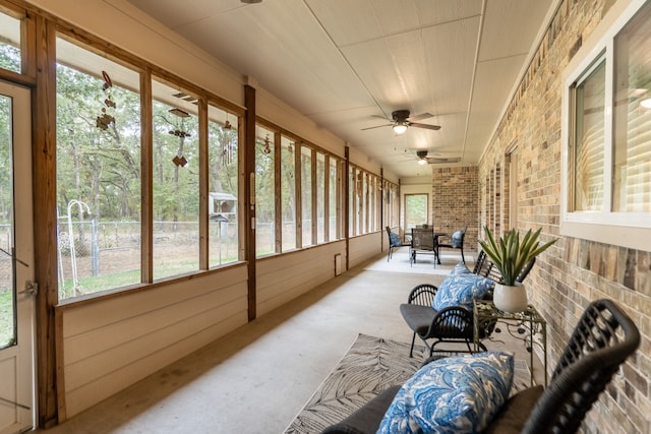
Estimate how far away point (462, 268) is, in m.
2.922
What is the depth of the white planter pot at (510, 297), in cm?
204.1
